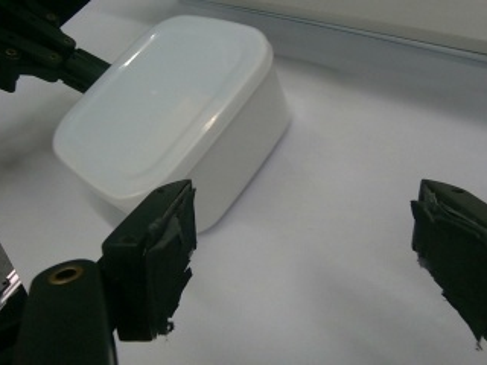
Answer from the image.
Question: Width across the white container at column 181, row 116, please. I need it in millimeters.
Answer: 119 millimeters

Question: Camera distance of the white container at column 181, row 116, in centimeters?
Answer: 17.3 centimeters

